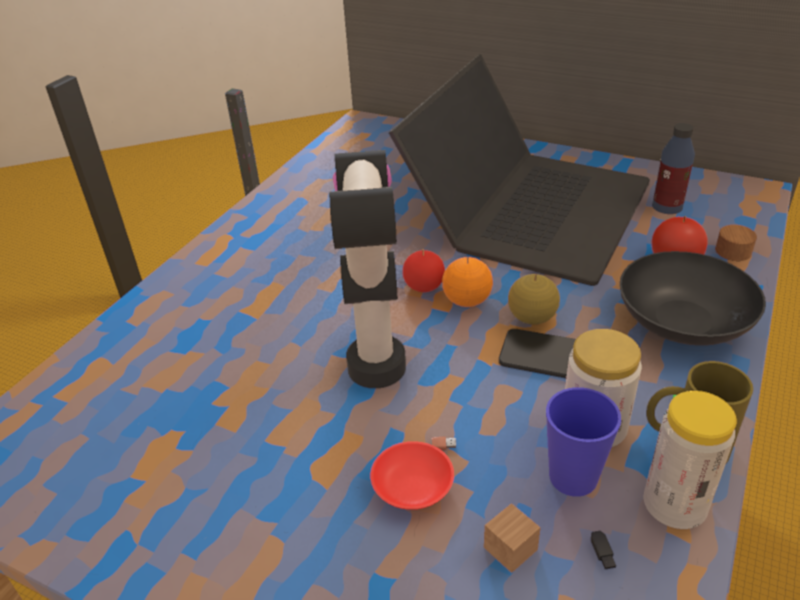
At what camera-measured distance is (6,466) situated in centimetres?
90.9

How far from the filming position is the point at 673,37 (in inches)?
51.87

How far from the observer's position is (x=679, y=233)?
1117 mm

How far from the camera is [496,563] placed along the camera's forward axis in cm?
77.7

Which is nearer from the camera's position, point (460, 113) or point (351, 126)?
point (460, 113)

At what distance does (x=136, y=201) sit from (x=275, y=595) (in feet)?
9.001

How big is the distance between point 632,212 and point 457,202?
1.003ft

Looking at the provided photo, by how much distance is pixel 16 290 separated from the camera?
2731 millimetres

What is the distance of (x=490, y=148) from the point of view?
1.348 meters

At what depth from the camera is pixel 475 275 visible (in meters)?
1.068

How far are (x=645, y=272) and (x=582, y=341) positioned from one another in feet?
1.037

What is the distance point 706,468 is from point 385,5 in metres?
1.158

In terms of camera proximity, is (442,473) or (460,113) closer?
(442,473)

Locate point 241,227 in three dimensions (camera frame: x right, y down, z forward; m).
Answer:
(-0.281, -0.128, 1.314)

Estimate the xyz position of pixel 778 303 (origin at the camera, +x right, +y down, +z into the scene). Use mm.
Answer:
(1264, 12, 2480)

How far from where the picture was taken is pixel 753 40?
1.264 meters

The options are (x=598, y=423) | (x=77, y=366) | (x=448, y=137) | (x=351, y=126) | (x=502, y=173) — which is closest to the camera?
(x=598, y=423)
